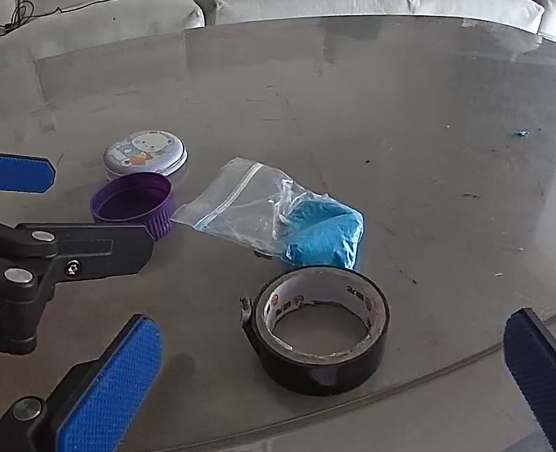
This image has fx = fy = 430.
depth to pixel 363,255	7.7 inches
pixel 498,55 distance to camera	19.6 inches
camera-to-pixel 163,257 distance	7.9 inches
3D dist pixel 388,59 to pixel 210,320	15.9 inches
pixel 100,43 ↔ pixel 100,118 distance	36.4 inches
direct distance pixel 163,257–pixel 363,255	3.8 inches
